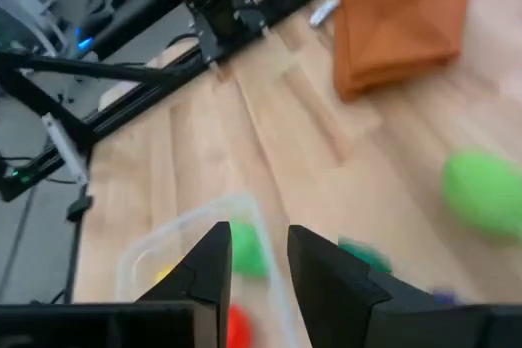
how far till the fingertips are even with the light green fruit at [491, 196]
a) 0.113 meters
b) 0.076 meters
a
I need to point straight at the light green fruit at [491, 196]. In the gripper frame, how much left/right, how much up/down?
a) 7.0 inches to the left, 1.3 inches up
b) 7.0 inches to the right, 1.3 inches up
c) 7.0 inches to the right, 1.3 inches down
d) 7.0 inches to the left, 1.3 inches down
c
